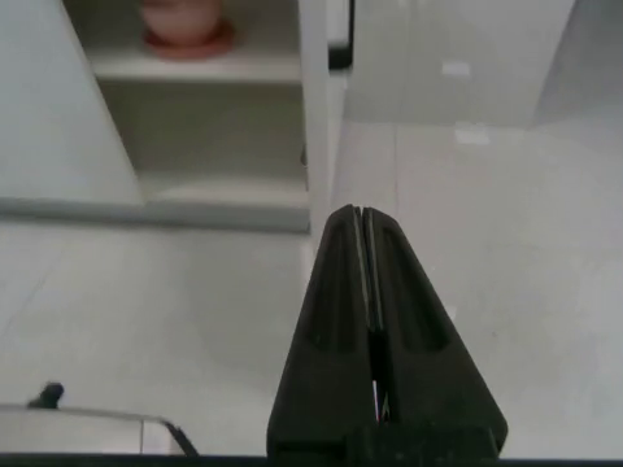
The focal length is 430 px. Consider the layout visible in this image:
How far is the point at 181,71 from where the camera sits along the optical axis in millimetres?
739

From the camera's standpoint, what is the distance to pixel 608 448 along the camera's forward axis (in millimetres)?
667

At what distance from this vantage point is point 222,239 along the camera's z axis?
1.011 meters

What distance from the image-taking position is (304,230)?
101.1cm

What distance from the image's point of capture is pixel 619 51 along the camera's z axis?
1553 millimetres

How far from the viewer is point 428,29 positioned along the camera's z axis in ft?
3.826

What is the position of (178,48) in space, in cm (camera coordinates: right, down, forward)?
(-23.3, -32.7, 75.2)

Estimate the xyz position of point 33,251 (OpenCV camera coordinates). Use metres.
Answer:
(-0.659, 0.042, 1.026)

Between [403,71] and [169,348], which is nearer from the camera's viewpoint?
[169,348]

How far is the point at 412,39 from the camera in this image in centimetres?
119.4

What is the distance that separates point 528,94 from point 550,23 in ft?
0.692

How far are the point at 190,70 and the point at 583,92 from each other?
1309 mm

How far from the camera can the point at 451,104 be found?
4.362ft

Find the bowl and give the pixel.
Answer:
[182, 20]

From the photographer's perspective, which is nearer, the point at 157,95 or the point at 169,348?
the point at 169,348

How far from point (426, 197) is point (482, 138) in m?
0.328

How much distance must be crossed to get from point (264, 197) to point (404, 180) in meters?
0.401
